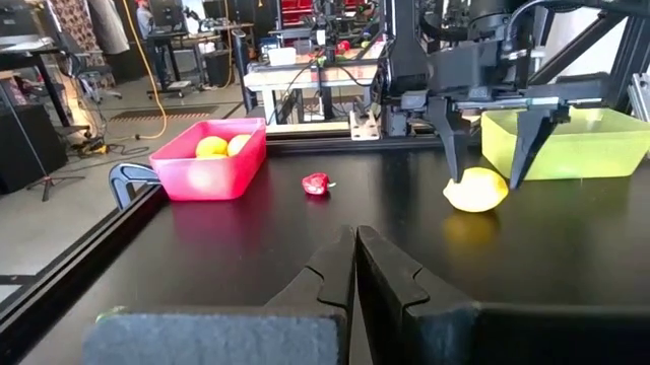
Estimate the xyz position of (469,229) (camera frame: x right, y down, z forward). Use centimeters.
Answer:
(15.9, 4.9, 36.5)

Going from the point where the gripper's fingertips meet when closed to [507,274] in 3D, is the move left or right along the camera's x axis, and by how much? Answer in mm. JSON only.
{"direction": "right", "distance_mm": 155}

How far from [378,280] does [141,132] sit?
404.0 cm

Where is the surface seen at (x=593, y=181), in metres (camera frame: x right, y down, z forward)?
(0.358, -0.004, 0.437)

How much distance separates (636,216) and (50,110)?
4616 millimetres

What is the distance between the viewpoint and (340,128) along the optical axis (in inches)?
28.34

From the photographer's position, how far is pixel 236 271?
1.089ft

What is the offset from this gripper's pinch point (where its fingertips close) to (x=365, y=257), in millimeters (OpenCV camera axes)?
(0, -1, -25)

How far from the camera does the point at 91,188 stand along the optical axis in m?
2.491

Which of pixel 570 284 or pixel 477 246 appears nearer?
pixel 570 284

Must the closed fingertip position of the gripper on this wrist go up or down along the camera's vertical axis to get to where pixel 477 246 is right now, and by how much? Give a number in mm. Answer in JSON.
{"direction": "down", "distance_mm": 44}

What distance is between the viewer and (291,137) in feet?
2.144

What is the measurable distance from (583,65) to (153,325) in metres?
0.735

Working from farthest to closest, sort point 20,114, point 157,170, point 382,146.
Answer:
point 20,114 > point 382,146 > point 157,170

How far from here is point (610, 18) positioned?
0.486 m

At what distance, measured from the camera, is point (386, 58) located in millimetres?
529

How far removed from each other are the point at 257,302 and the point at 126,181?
337 millimetres

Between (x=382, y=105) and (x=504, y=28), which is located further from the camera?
(x=382, y=105)

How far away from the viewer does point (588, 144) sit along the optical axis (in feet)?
1.392

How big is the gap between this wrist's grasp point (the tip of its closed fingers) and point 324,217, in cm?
29.8

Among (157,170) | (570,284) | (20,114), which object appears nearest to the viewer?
(570,284)

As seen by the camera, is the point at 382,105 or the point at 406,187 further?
the point at 382,105

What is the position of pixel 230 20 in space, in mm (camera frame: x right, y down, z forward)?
(-1451, -2462, 4885)

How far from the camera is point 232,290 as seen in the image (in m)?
0.308

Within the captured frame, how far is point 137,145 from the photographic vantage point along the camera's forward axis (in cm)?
325.9

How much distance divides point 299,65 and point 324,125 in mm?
967

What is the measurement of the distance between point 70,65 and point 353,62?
352.9 cm
